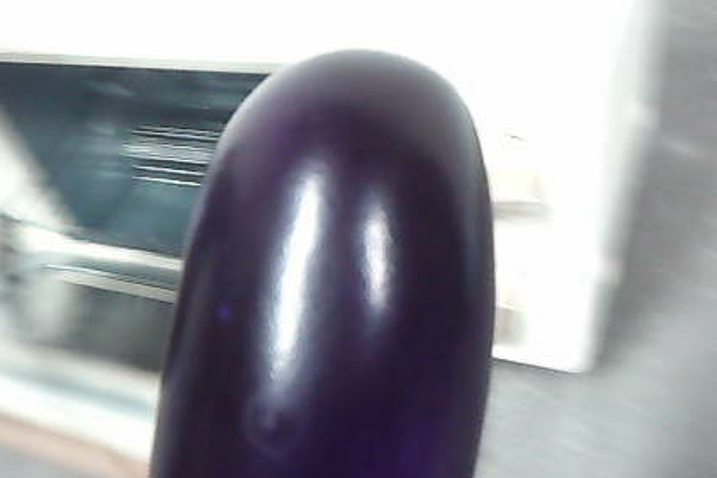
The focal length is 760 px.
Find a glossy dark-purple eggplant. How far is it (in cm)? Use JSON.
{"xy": [325, 393], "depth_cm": 8.7}
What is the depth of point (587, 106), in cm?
26.4
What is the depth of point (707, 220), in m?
0.459
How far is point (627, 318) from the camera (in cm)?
43.0
